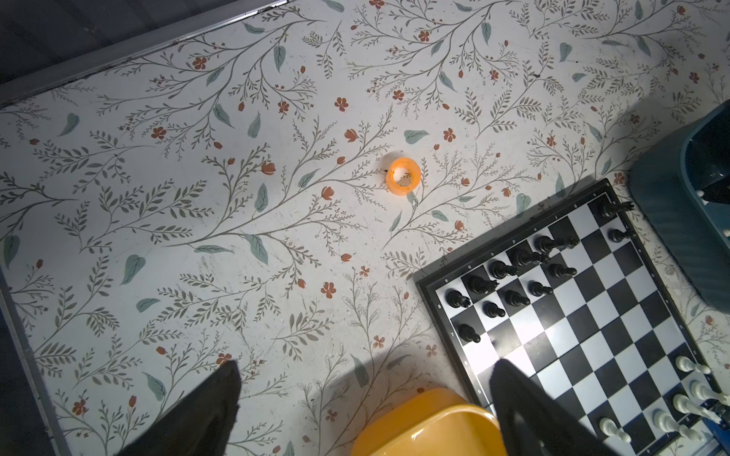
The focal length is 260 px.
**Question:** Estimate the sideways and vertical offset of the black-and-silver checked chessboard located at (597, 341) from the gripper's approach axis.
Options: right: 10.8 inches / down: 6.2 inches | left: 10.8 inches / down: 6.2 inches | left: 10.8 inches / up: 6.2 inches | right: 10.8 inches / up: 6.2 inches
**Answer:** right: 10.8 inches / down: 6.2 inches

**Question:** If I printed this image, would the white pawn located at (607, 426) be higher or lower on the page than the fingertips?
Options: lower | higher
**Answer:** lower

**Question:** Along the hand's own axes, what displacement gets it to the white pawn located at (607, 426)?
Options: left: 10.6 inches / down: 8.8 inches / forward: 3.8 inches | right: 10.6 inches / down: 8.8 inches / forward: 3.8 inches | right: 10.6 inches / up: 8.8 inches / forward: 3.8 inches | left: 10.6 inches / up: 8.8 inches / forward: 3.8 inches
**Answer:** right: 10.6 inches / down: 8.8 inches / forward: 3.8 inches

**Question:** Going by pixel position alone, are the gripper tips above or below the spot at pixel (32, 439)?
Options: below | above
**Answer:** above

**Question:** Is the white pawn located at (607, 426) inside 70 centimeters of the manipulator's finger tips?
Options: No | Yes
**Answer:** Yes

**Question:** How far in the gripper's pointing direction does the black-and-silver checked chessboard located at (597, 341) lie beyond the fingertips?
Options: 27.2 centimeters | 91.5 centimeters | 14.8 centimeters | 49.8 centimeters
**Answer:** 14.8 centimeters

